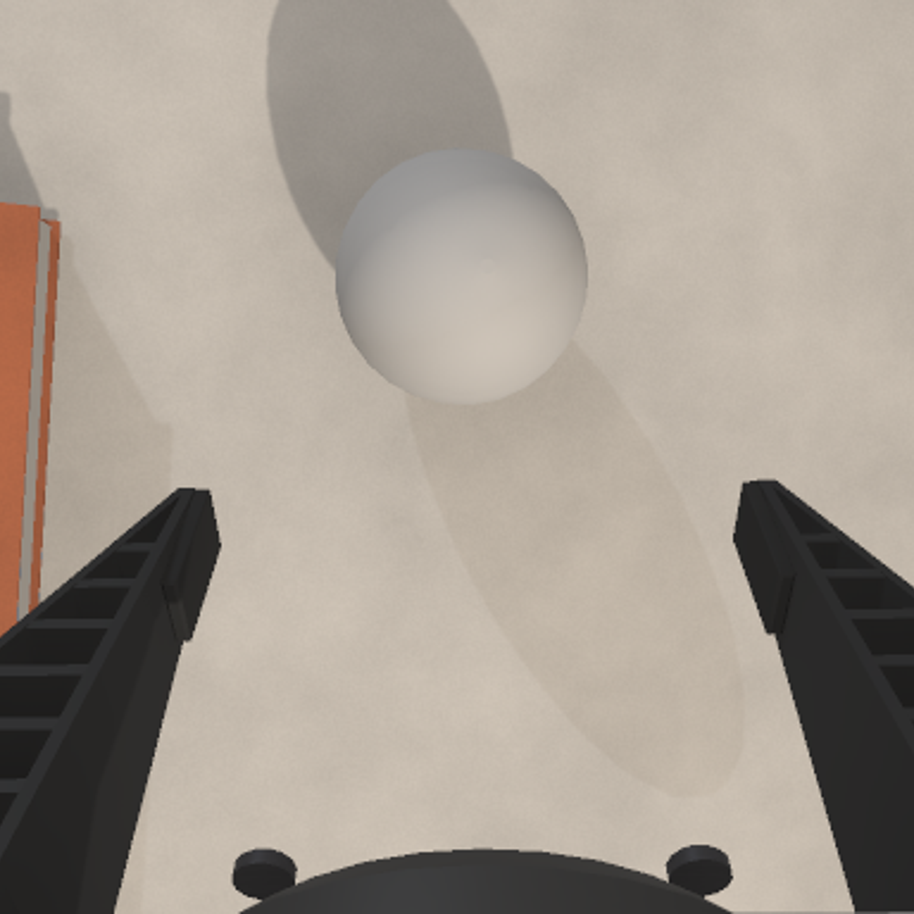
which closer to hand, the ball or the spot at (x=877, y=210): The ball.
